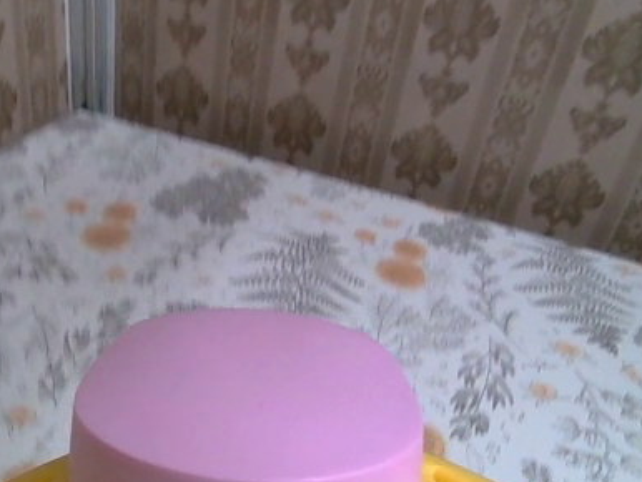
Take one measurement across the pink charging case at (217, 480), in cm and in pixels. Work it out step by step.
Physical size ≈ 3.6 cm
Opposite edges: (70, 480), (419, 480)
Size in pixels = 419 - 70 = 349 px
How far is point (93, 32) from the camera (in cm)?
73.7
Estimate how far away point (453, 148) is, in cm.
65.2
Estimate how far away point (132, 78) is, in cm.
77.2
